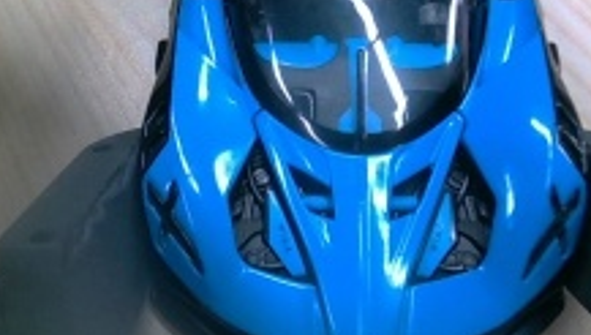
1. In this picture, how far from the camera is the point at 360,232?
0.07 m.
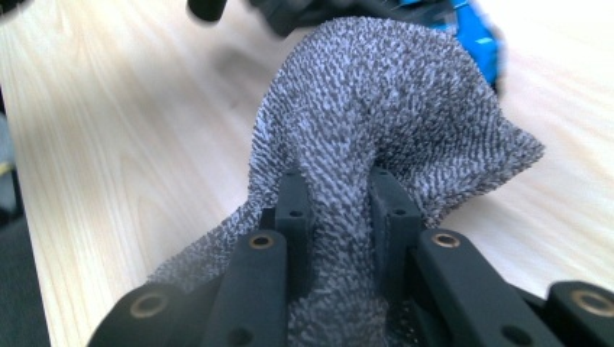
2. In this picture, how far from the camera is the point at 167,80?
0.24 m.
